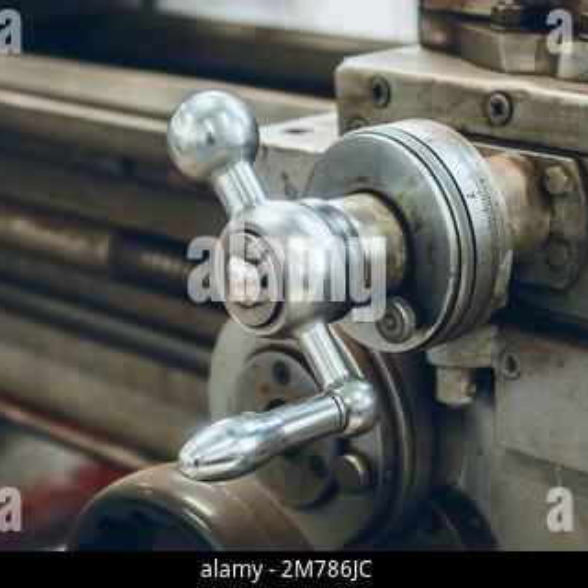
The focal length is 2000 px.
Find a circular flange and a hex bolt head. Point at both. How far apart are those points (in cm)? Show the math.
Circular flange: pixel (430, 221), depth ≈ 80.8 cm
Hex bolt head: pixel (243, 282), depth ≈ 77.3 cm
Offset across the image ≈ 7.9 cm
Depth offset = 80.8 - 77.3 = 3.5 cm
Straight-line distance = sqrt(offset across the image^2 + depth offset^2) = sqrt(7.9^2 + 3.5^2) = 8.6 cm
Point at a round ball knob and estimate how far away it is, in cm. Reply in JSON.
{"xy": [212, 135], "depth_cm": 82.3}
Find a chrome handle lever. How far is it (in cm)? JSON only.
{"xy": [271, 232], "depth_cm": 76.8}
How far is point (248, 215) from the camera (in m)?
0.781
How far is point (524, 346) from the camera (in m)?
0.876
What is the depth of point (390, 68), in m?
0.893
